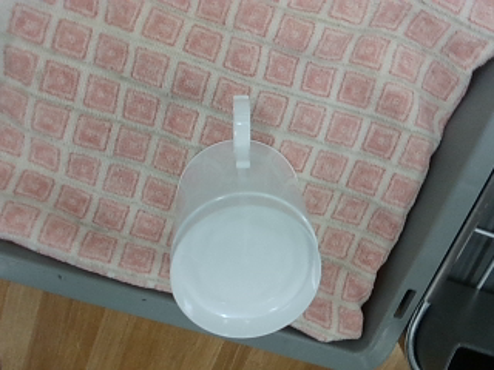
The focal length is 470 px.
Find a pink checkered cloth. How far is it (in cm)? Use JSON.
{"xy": [118, 88], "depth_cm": 25.6}
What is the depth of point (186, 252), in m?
0.200
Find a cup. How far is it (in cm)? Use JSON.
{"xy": [246, 267], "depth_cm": 20.8}
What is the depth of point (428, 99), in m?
0.268
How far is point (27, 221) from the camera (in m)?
0.258
